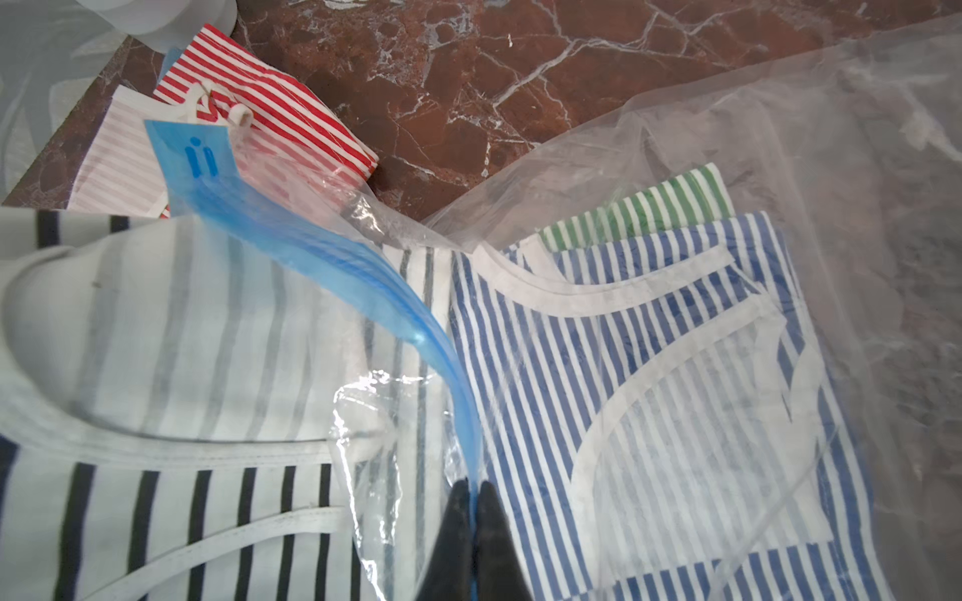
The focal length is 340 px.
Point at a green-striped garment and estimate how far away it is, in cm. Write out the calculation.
Location: (689, 199)
Endpoints: (548, 249), (725, 188)
Span in pixels = sqrt((725 - 548)^2 + (249 - 188)^2) = 187 px
Actual span ≈ 12.1 cm
Distance from the camera = focal length * actual span / span in pixels = 340 * 12.1 / 187 = 22.0 cm
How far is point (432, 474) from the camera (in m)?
0.204
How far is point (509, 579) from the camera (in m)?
0.063
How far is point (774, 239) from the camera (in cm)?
21.0
